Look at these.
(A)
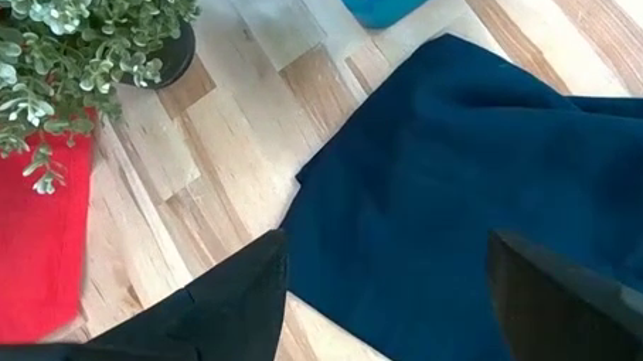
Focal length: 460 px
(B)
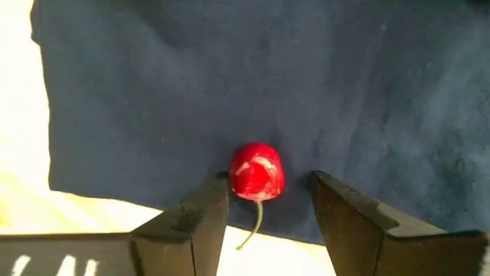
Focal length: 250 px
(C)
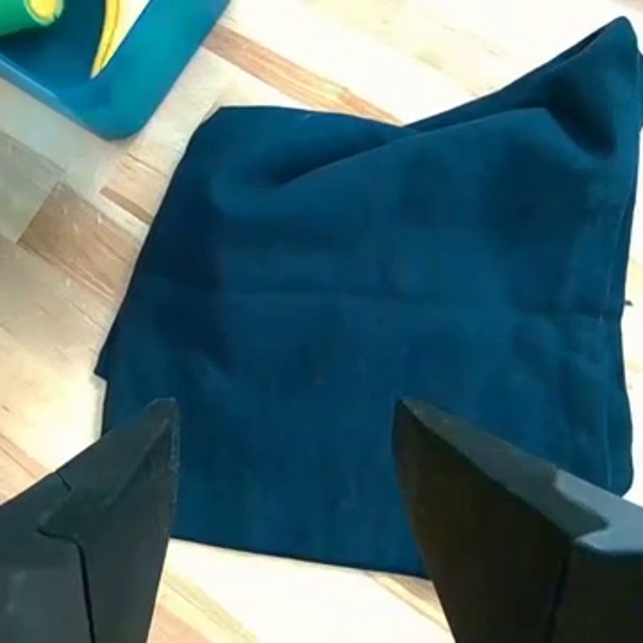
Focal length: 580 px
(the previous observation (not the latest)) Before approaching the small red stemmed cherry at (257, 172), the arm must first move 0.3 in left and 0.4 in up.
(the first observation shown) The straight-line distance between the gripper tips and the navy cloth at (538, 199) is 7.8 in.
